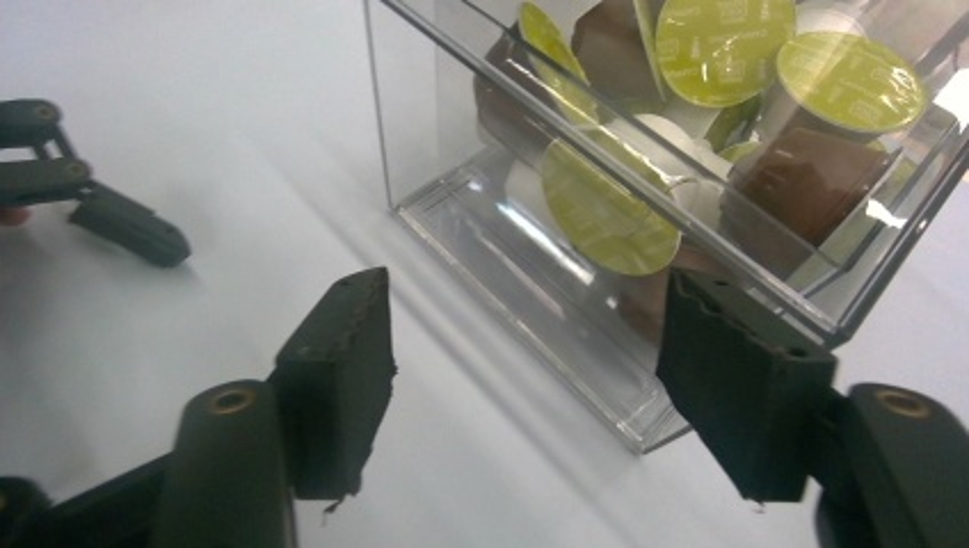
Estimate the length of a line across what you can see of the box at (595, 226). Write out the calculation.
Physical span ≈ 18.4 cm
Edges: (405, 226), (926, 226)
Span in pixels = 926 − 405 = 521 px
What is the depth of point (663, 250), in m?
0.15
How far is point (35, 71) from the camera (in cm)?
26.8
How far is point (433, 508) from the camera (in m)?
0.17
